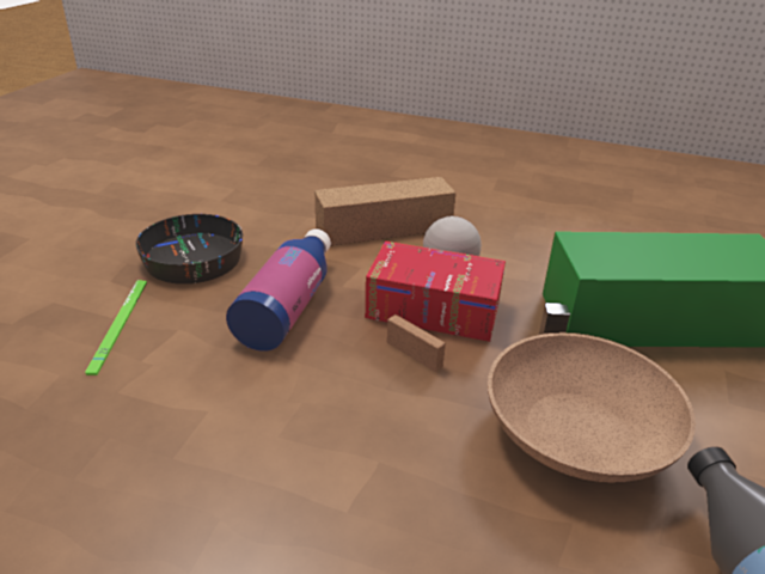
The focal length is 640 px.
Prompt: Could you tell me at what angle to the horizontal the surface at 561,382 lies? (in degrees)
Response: 33 deg

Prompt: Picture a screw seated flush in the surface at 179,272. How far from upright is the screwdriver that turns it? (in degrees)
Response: 80 deg

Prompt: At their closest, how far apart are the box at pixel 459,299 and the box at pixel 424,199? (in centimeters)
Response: 9.3cm

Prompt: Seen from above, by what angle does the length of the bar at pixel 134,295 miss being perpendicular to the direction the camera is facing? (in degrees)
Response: 90 deg

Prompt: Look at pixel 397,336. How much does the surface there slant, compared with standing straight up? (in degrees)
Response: 0 deg

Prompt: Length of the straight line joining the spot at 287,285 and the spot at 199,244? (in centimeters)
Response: 21.1cm

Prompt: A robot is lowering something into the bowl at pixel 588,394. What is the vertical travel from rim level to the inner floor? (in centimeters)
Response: 3.9cm

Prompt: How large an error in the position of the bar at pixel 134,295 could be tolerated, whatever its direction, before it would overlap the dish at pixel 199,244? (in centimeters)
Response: 1.1cm

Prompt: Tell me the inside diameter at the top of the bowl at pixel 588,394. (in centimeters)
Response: 15.7cm

